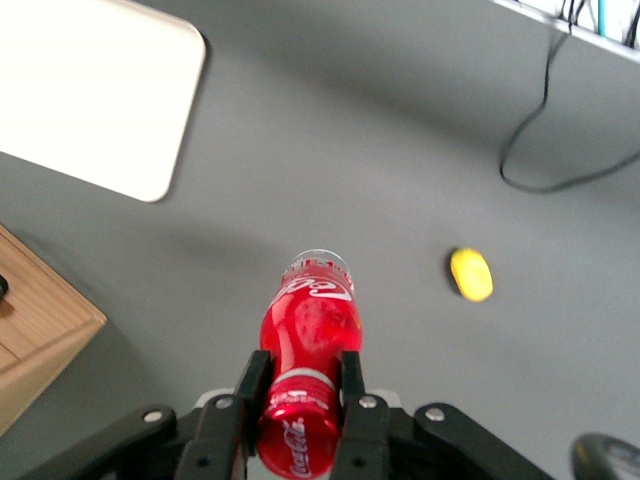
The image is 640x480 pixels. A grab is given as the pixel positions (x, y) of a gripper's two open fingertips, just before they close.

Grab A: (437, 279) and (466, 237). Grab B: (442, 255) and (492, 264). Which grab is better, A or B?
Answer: B

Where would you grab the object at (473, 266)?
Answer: [[442, 281], [493, 264]]

